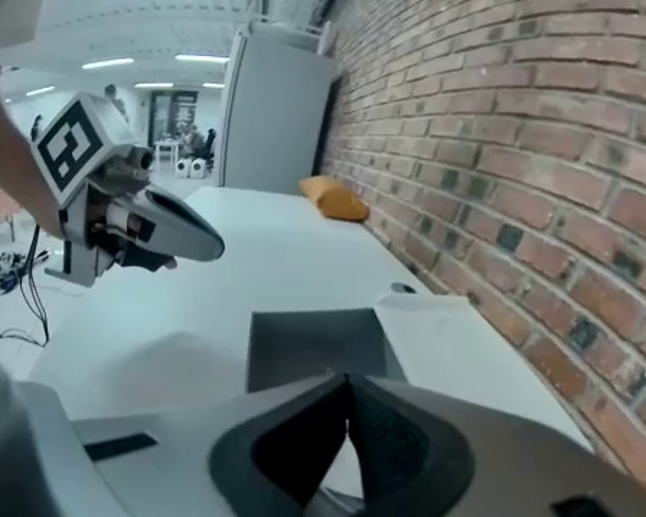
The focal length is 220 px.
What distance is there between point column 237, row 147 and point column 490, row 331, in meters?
The distance is about 1.282 meters.
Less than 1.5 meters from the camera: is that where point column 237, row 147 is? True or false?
True
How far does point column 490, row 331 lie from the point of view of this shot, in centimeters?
I'd estimate 20.0 centimeters.
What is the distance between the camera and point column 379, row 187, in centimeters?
I'd say 66.7 centimeters.
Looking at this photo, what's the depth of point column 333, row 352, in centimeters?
22.6 centimeters or so.
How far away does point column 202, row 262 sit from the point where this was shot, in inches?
Around 14.6 inches.
